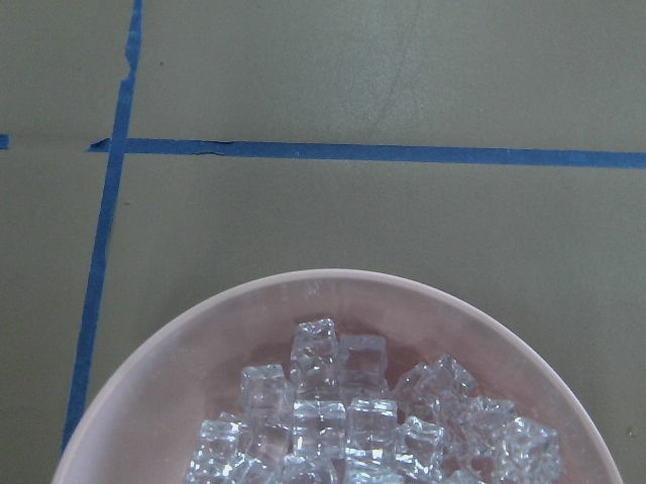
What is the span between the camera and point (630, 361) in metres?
0.259

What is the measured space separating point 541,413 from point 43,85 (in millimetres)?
342

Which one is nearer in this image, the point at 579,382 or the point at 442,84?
the point at 579,382

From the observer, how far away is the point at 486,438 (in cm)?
19.9

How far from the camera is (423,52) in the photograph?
301mm

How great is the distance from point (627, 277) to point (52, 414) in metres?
0.338

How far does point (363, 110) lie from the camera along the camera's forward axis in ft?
0.967

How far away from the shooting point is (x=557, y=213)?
277 mm

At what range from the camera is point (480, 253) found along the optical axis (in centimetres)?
27.4

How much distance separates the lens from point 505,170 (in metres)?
0.283

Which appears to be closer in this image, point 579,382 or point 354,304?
point 354,304

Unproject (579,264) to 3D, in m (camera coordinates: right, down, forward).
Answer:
(0.148, 0.014, 0.271)

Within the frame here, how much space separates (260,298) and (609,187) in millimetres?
225

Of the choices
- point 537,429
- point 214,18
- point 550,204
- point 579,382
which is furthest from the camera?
point 214,18

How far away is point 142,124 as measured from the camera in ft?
0.979

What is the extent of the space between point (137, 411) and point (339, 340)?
9.2 centimetres

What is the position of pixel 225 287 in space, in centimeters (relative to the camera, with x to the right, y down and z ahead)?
(-5.8, 2.8, 27.6)

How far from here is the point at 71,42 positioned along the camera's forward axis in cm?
31.3

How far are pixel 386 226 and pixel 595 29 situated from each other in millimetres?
189

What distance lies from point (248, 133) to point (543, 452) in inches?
9.06

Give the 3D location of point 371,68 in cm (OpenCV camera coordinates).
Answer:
(3.1, -11.1, 30.0)

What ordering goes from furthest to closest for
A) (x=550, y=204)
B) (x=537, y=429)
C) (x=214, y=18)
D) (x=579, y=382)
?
(x=214, y=18) > (x=550, y=204) > (x=579, y=382) > (x=537, y=429)

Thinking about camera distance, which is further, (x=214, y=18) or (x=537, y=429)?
(x=214, y=18)
